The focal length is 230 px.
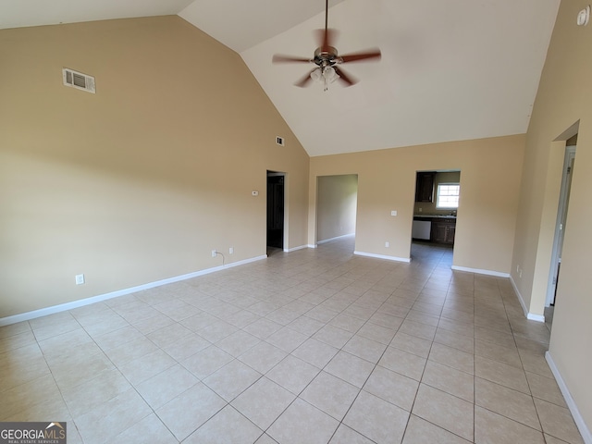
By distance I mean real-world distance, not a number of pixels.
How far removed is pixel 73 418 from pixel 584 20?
184 inches

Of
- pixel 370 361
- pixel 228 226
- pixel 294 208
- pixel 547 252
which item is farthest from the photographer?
pixel 294 208

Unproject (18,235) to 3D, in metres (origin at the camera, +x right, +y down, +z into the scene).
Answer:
(-3.02, 0.15, 2.51)

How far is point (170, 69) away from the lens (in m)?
3.58

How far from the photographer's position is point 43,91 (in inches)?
100

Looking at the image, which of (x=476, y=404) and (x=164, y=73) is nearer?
(x=476, y=404)

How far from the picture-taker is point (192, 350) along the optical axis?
2.16 m

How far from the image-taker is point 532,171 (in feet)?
10.8

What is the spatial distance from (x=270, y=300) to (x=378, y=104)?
399 cm

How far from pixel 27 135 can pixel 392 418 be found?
4.28 metres

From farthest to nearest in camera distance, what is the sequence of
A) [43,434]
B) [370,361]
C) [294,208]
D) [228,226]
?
[294,208], [228,226], [370,361], [43,434]

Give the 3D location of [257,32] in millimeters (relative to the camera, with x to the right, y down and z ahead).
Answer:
(-643, -3169, 3867)

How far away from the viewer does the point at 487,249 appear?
179 inches

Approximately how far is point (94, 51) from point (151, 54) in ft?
2.32

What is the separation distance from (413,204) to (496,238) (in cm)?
161

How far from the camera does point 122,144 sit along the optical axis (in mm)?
3174

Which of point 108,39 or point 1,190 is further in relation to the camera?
point 108,39

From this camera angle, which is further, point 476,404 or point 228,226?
point 228,226

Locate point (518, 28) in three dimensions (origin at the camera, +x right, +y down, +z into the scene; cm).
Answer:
(270, -235, 280)

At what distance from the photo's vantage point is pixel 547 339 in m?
2.39

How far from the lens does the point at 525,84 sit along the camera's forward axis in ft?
11.0

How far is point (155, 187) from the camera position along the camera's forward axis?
11.7 feet

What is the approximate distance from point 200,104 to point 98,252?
2.79 metres
